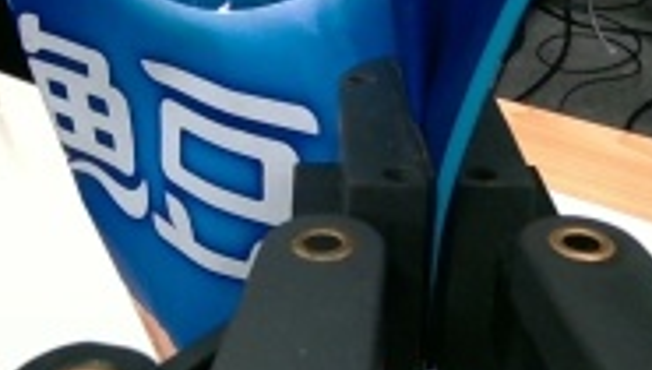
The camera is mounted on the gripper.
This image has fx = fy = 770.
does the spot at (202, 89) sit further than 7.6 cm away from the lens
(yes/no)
yes
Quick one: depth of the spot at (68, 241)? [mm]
The camera is 479 mm from the spot at (68, 241).
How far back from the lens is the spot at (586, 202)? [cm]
Approximately 45.4 cm.
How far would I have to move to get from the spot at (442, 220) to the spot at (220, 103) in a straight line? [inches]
It comes to 2.5 in.
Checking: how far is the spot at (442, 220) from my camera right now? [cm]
Around 8.3 cm.
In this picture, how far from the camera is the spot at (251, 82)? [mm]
Roughly 129 mm.
